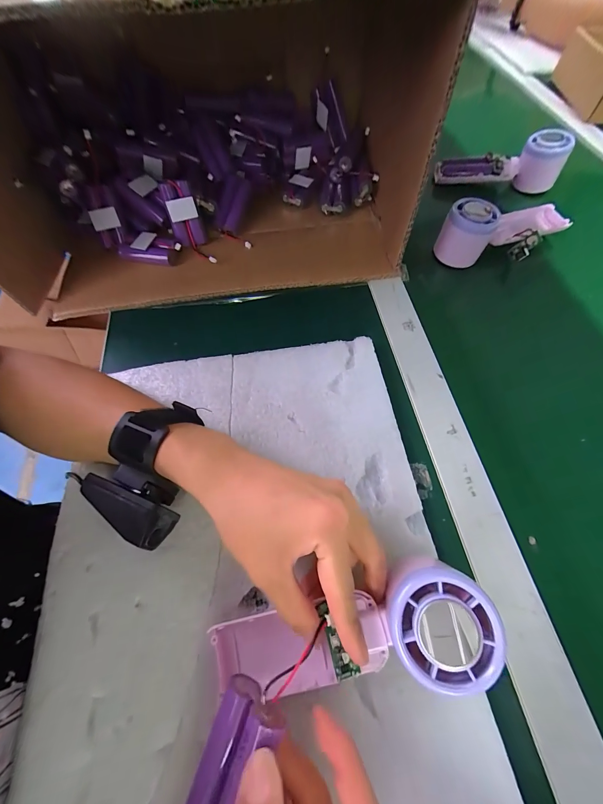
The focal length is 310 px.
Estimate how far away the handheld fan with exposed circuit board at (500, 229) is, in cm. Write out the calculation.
Edge pixels: (445, 217), (569, 227)
Actual span ≈ 15.2 cm
Span in pixels = √((569 − 445)² + (227 − 217)²) = 124 px
Distance from the camera = focal length × actual span / span in pixels = 310 × 15.2 / 124 = 38.0 cm
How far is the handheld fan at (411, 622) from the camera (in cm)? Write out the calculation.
Edge pixels: (208, 633), (504, 628)
Actual span ≈ 17.2 cm
Span in pixels = √((504 − 208)² + (633 − 628)²) = 296 px
Distance from the camera = focal length × actual span / span in pixels = 310 × 17.2 / 296 = 18.0 cm
